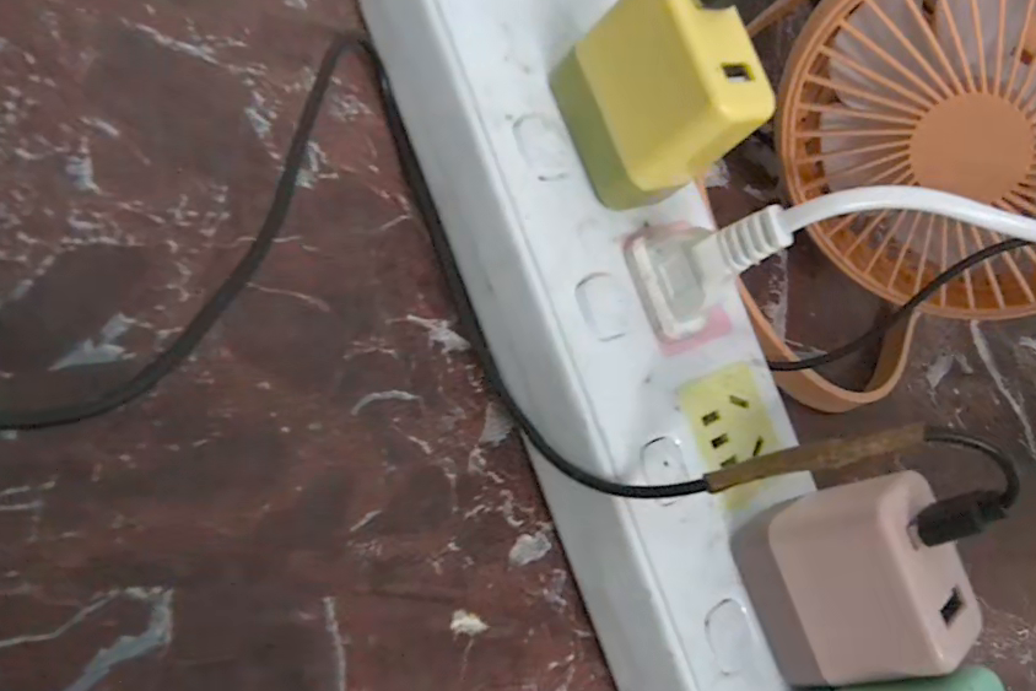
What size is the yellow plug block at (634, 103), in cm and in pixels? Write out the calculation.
Real size ~ 5.0 cm
Edge pixels: (577, 149), (740, 19)
Apparent size = sqrt((740 - 577)**2 + (149 - 19)**2) = 208 px
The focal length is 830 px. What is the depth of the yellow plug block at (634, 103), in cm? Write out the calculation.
Depth = focal length * real size / apparent size = 830 * 5.0 / 208 = 20.0 cm
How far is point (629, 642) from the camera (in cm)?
20.8
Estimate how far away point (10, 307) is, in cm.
15.3
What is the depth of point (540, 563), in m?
0.215
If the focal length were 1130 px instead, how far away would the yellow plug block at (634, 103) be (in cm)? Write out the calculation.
Depth = focal length * real size / apparent size = 1130 * 5.0 / 208 = 27.2 cm
